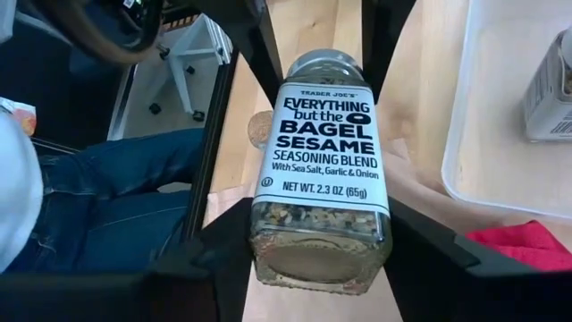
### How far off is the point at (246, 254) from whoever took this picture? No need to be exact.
about 8 centimetres

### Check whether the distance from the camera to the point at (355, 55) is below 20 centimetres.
nope

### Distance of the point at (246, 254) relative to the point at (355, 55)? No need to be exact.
about 28 centimetres

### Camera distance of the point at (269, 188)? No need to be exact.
about 9 centimetres

